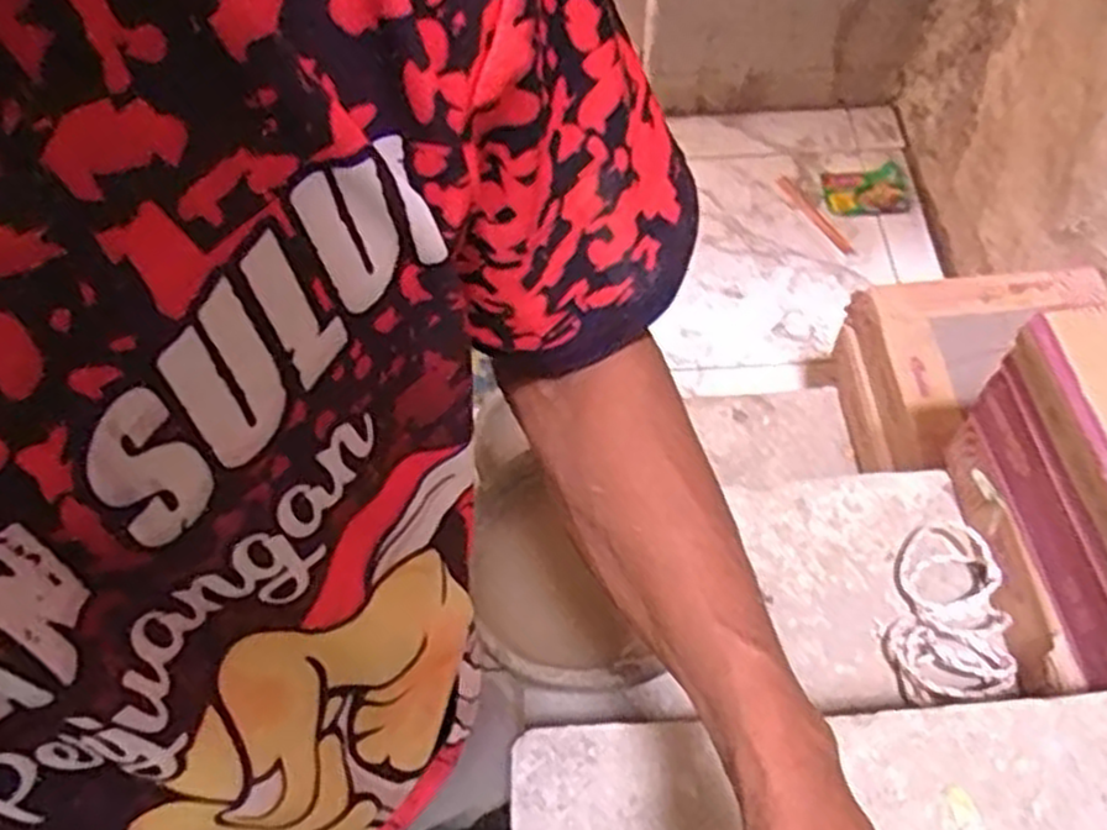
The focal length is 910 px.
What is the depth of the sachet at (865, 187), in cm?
178.2
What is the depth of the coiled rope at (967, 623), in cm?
88.9
